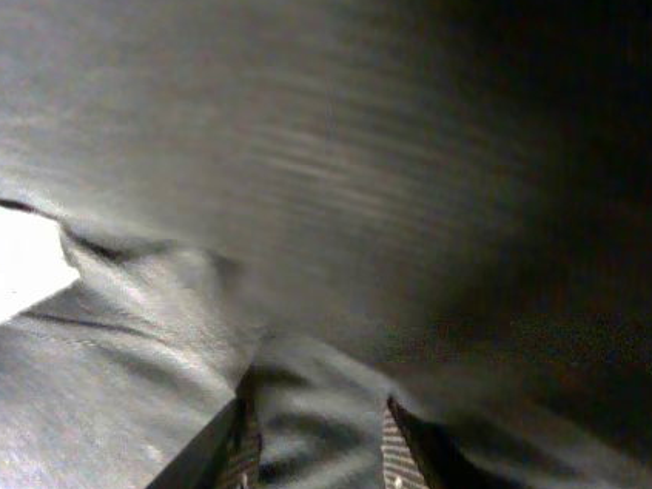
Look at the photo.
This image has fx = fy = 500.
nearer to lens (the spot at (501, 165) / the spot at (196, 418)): the spot at (501, 165)
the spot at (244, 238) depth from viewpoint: 97 millimetres
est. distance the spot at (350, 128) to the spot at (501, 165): 23 millimetres
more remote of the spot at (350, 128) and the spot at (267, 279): the spot at (267, 279)
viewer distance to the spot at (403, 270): 88 millimetres
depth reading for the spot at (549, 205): 71 millimetres
